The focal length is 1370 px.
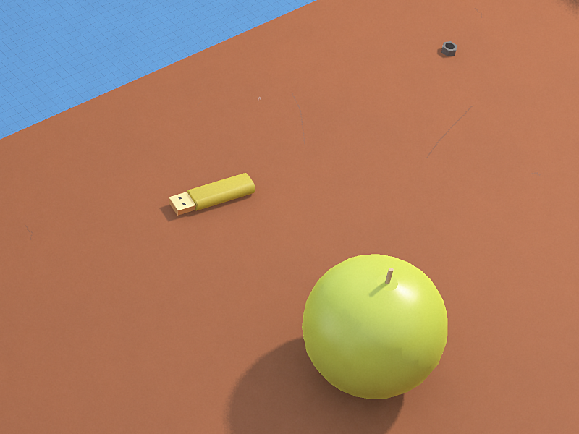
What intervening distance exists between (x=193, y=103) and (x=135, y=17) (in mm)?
1289

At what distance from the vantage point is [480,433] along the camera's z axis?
28.63 inches

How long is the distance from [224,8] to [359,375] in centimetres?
154.8

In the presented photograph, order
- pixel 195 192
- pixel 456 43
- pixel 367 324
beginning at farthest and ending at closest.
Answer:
1. pixel 456 43
2. pixel 195 192
3. pixel 367 324

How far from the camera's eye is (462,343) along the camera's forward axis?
2.521 feet

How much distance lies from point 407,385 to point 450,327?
0.271ft

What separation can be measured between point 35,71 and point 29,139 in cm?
121.0

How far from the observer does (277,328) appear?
758mm

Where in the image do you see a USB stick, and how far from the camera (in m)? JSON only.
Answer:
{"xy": [212, 194], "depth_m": 0.811}

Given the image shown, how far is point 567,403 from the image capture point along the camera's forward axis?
2.459 feet

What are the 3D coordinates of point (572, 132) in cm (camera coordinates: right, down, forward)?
(18.8, -5.6, 90.8)

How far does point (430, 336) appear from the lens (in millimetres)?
695

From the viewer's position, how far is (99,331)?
740mm

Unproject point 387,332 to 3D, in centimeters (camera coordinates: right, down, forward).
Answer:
(4.9, 5.8, 68.5)

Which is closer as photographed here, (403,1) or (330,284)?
(330,284)

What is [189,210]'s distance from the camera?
0.807 meters

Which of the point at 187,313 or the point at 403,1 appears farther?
the point at 403,1

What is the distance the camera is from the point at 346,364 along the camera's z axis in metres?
0.692
